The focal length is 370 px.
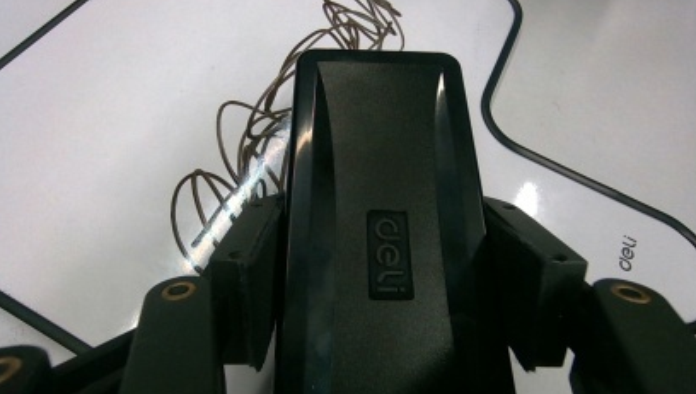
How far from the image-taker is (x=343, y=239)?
0.256 ft

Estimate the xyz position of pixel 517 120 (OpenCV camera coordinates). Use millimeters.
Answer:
(67, -30, 147)

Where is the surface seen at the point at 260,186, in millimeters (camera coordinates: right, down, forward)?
(-29, -3, 123)

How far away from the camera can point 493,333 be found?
0.073m

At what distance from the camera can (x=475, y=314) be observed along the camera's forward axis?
2.92 inches

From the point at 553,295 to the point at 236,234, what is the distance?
6.0 centimetres

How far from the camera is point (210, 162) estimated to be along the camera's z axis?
0.125m

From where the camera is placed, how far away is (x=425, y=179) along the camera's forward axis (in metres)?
0.085

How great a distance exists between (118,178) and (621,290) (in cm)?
13.6

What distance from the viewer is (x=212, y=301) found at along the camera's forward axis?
61 mm

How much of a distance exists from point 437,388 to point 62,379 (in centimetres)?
6.1

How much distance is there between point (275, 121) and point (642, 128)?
0.148 metres

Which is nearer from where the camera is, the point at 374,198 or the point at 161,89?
the point at 374,198

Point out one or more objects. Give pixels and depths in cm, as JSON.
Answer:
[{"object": "eraser", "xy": [377, 225], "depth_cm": 8.0}]

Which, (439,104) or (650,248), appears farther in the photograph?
(650,248)

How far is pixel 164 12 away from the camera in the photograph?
151 mm

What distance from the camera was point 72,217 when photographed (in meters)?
0.114

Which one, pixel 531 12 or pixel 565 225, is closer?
pixel 565 225
